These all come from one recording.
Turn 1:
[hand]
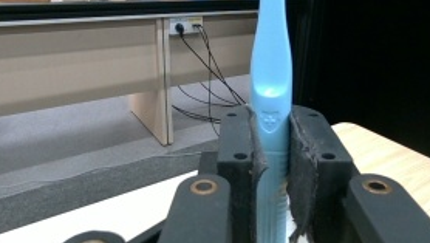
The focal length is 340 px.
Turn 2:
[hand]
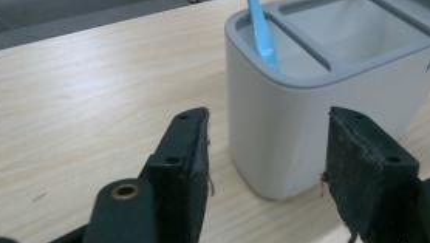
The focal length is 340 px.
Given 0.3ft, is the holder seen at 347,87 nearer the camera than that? no
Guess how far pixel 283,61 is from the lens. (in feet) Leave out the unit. 0.7
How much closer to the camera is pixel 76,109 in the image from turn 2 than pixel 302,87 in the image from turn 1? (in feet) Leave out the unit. 3.7
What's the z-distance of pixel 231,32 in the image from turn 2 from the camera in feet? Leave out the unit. 0.6
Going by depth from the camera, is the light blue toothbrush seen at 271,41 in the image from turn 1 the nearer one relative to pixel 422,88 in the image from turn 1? yes
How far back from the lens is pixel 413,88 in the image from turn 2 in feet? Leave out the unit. 0.7
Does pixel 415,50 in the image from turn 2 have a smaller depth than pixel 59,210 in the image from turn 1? yes
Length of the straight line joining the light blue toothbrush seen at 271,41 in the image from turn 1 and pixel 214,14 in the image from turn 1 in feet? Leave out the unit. 5.2
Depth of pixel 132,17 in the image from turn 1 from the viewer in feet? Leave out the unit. 4.8
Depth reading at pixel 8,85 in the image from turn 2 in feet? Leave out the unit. 1.1
